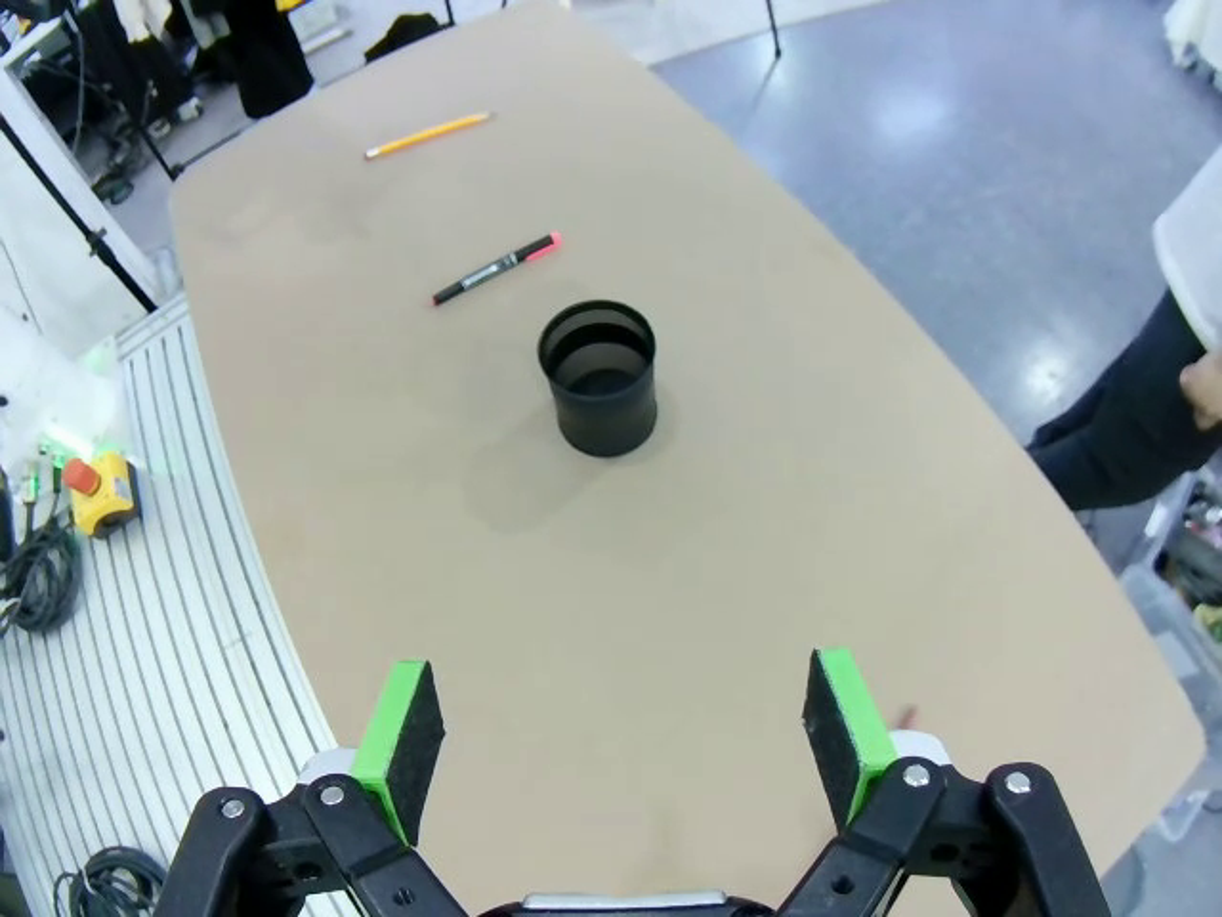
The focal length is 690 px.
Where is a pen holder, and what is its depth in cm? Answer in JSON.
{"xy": [596, 348], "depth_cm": 51.6}
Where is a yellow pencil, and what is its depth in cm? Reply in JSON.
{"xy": [472, 119], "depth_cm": 72.2}
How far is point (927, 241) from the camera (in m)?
1.770
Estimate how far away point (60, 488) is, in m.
0.675
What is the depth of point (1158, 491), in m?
0.929
